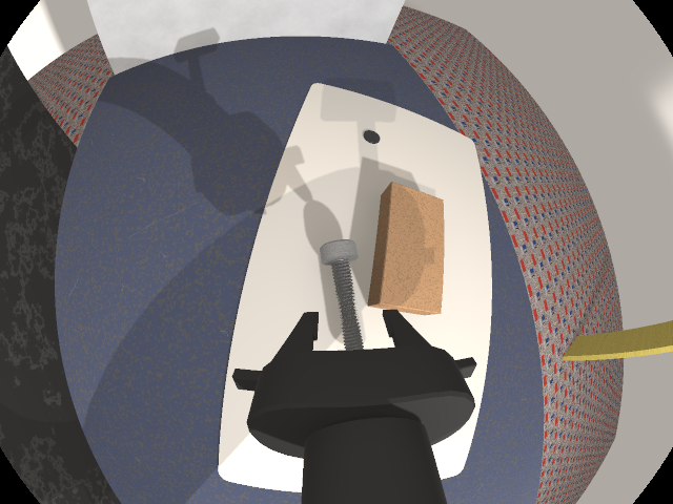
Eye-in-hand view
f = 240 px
depth to the coin @ (371, 137) (centimeters) ... 26.3
the box @ (408, 252) camera distance (centimeters) ... 19.8
depth gap the point at (353, 189) vs the bolt @ (343, 280) (centimeters) ... 5.1
distance from the coin @ (371, 137) to the box @ (408, 252) (centimeters) ... 15.3
